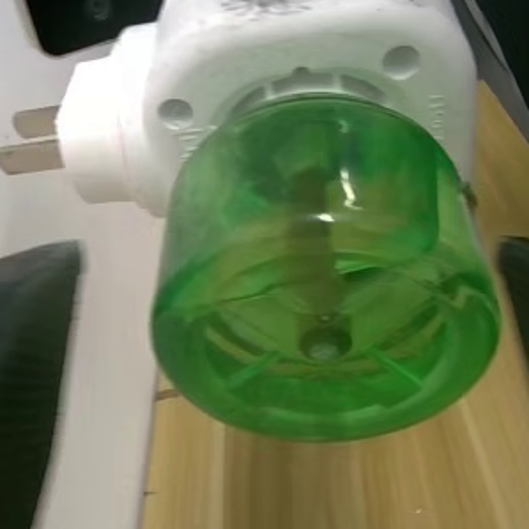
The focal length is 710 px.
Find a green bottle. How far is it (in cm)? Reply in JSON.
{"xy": [328, 306], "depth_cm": 9.2}
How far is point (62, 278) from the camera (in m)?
0.086
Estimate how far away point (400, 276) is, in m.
0.089
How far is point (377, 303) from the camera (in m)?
0.091
